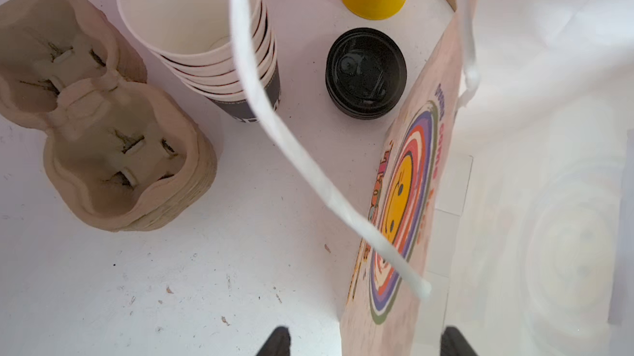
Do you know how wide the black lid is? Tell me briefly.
8.9 centimeters, roughly.
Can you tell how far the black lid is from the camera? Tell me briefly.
About 36.7 centimeters from the camera.
